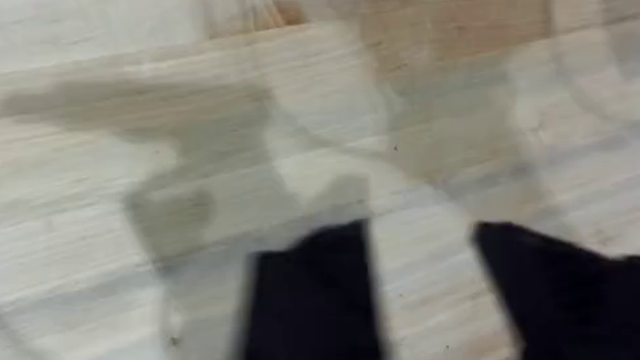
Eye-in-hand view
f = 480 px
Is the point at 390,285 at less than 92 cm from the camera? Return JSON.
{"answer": true}
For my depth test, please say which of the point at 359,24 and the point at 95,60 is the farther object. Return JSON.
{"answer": "point at 359,24"}
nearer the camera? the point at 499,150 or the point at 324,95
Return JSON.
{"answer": "point at 324,95"}
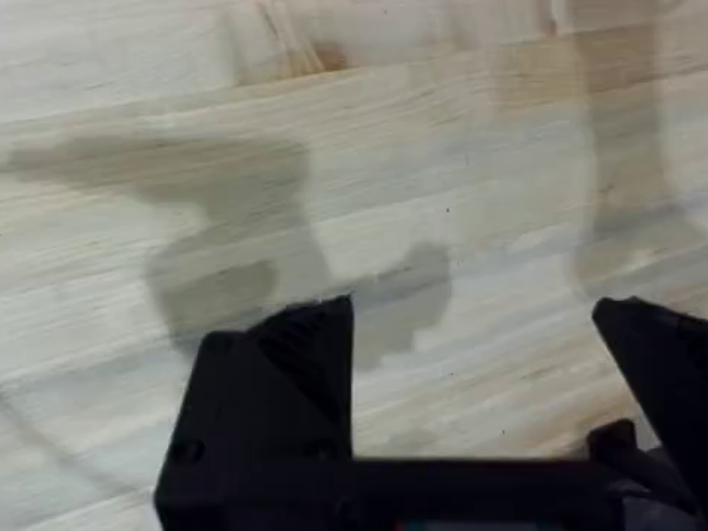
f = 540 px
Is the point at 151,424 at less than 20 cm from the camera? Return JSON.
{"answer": false}
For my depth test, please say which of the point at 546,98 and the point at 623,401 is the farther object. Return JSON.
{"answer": "point at 623,401"}
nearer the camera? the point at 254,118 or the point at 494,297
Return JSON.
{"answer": "point at 254,118"}
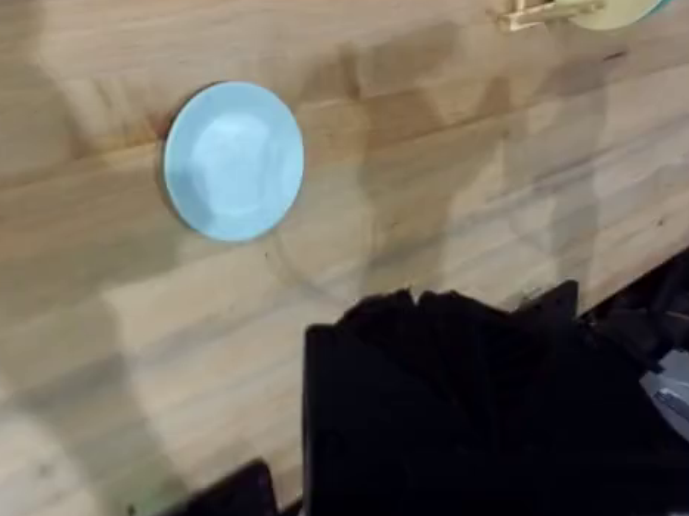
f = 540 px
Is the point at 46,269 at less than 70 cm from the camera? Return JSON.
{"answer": true}
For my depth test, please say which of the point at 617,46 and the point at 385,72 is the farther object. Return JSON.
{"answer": "point at 617,46"}
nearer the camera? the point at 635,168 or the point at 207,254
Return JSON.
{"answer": "point at 207,254"}
